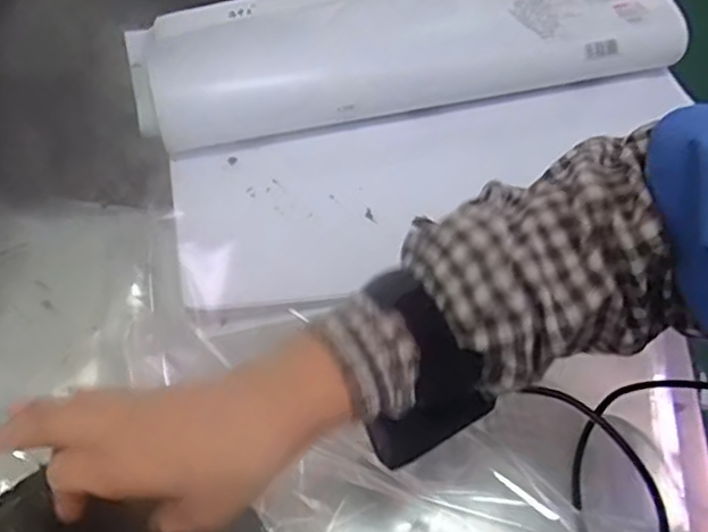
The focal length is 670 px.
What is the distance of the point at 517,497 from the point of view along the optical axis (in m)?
0.462

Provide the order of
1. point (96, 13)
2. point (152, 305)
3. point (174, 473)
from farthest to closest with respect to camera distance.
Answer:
1. point (96, 13)
2. point (152, 305)
3. point (174, 473)

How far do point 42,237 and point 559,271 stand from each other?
1.425ft

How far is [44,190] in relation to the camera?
59.2 centimetres

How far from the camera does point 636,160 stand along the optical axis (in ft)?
1.099

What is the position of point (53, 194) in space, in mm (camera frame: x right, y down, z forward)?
(-275, -65, 592)

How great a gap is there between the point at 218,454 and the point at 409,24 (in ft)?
1.496

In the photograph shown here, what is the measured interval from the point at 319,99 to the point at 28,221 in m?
0.282

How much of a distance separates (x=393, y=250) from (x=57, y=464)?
1.057ft

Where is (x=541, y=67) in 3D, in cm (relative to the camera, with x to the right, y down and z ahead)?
(18.1, -19.3, 65.6)

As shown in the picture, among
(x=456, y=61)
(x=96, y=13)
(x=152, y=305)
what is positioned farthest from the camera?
(x=96, y=13)

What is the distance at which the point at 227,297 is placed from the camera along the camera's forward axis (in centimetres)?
57.7

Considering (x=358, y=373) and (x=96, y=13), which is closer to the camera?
(x=358, y=373)

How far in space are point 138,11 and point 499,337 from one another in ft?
2.030

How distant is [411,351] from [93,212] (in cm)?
38.1

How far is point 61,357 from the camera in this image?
19.63 inches

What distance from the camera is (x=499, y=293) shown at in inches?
12.57

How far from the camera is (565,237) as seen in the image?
33.8 cm

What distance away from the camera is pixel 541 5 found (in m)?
0.668

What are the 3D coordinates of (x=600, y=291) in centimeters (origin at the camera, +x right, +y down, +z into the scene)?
(11.1, 1.1, 31.9)

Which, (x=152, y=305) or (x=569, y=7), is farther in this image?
(x=569, y=7)

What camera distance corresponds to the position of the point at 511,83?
65.3 cm

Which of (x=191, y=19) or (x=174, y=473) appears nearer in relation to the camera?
(x=174, y=473)
